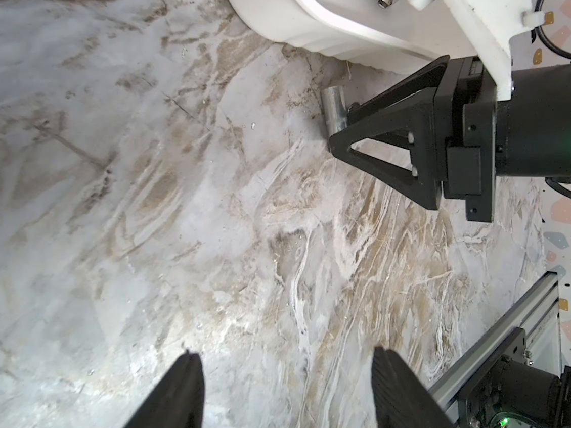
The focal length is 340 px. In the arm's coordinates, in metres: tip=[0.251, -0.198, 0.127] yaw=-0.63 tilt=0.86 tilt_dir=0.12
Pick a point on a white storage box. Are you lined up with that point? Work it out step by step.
White storage box: at (282, 13)
Where the gripper would land if lowered straight down: (153, 289)
Offset right in the picture ≈ 0.048 m
Offset up in the picture ≈ 0.139 m
Picture right, in the arm's axes = (cos(yaw), sin(yaw)) = (cos(-0.63), sin(-0.63)) = (0.808, -0.589)
Picture up, in the arm's axes = (-sin(yaw), cos(yaw)) = (0.589, 0.808)
Move = offset right × picture right + offset up × picture up = 0.048 × (0.808, -0.589) + 0.139 × (0.589, 0.808) = (0.121, 0.084) m
Target = tip + move = (0.251, -0.198) + (0.121, 0.084) = (0.372, -0.114) m
Distance to move = √(0.121² + 0.084²) = 0.147 m
Lined up (within 0.02 m)? 0.147 ≥ 0.02, so no
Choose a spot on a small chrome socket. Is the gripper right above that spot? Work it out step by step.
Small chrome socket: at (337, 107)
Where the gripper would land if lowered straight down: (153, 289)
Offset right in the picture ≈ 0.125 m
Offset up in the picture ≈ 0.109 m
Picture right, in the arm's axes = (cos(yaw), sin(yaw)) = (cos(-0.63), sin(-0.63)) = (0.808, -0.589)
Picture up, in the arm's axes = (-sin(yaw), cos(yaw)) = (0.589, 0.808)
Move = offset right × picture right + offset up × picture up = 0.125 × (0.808, -0.589) + 0.109 × (0.589, 0.808) = (0.165, 0.014) m
Target = tip + move = (0.251, -0.198) + (0.165, 0.014) = (0.416, -0.184) m
Distance to move = √(0.165² + 0.014²) = 0.166 m
Lined up (within 0.02 m)? 0.166 ≥ 0.02, so no
